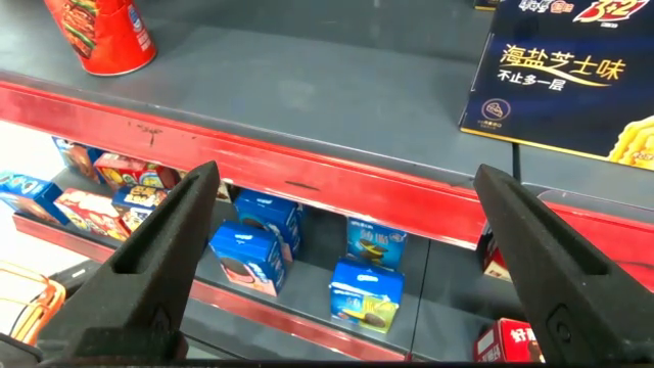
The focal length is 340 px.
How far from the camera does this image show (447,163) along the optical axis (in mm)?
226

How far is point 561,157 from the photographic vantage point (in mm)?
225

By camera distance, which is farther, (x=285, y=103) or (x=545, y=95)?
(x=285, y=103)

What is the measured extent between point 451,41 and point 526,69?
14.8 cm

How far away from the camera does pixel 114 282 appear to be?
0.240ft

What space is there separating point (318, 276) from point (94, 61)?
18.08 inches

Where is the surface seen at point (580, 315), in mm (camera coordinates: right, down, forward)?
(55, 28, 72)

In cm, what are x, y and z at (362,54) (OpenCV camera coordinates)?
(3.6, -12.1, 31.9)

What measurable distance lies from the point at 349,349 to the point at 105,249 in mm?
497

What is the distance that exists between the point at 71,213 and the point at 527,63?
0.724m

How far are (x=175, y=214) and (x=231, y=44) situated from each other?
29.1 cm

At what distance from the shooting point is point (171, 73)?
1.019 ft

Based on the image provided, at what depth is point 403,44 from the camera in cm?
32.9

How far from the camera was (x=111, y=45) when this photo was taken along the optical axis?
0.283m

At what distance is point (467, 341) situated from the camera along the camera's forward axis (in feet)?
1.793

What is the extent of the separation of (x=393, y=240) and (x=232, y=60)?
37.1cm

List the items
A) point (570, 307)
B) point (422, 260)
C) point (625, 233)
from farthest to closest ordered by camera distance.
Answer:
point (422, 260) → point (625, 233) → point (570, 307)

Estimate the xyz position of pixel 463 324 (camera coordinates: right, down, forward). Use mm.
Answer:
(233, 237, 563)

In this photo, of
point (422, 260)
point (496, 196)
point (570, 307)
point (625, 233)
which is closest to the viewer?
point (570, 307)

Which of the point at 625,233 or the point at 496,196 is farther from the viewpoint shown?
the point at 625,233

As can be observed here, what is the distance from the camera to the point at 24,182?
0.611 m

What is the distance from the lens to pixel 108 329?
0.061 meters

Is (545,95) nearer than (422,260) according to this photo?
Yes
